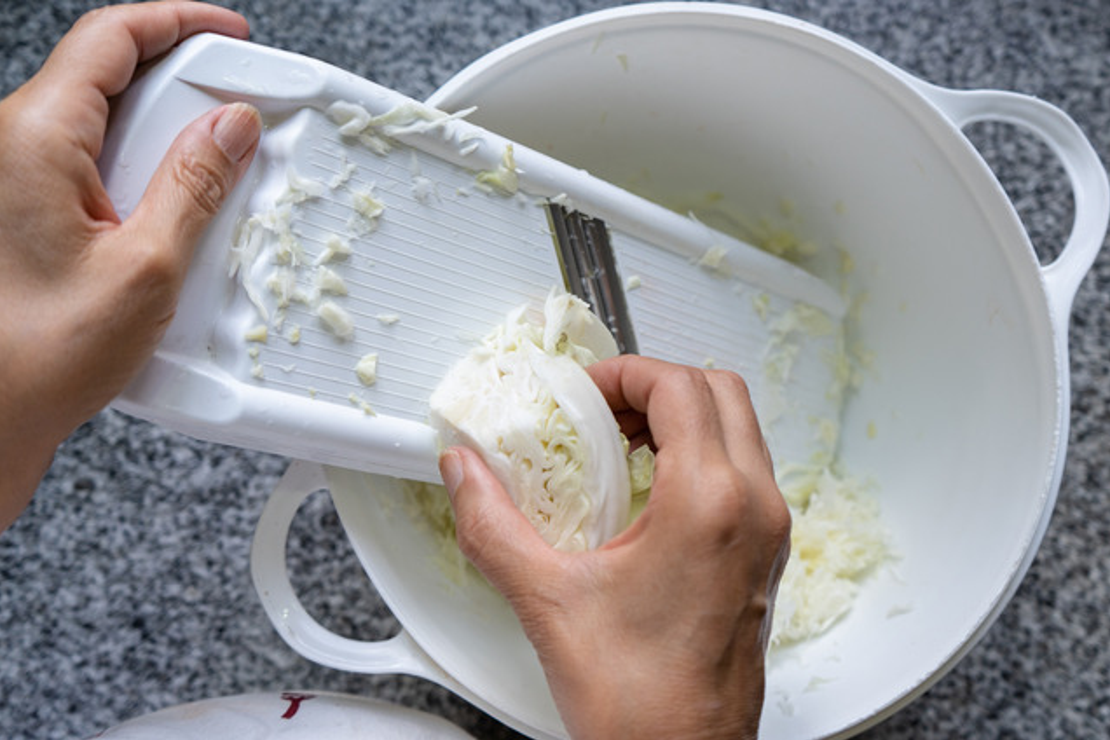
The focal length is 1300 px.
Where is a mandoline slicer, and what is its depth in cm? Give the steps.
Position in the image: (424, 271)
Endpoints: (121, 213), (838, 339)
Size in the image = sqrt((838 - 121)^2 + (339 - 213)^2) = 728 px
Actual size ≈ 29.2 cm
Distance from the camera = focal length * actual size / size in the image = 1300 * 29.2 / 728 = 52.1 cm
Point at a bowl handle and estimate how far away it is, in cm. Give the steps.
Position in the image: (1070, 161)
Endpoints: (999, 91), (1093, 260)
Size in the image = sqrt((1093 - 999)^2 + (260 - 91)^2) = 193 px
Actual size ≈ 8.7 cm
Distance from the camera = focal length * actual size / size in the image = 1300 * 8.7 / 193 = 58.6 cm
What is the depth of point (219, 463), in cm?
69.2
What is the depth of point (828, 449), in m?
0.681
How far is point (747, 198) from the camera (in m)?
0.689
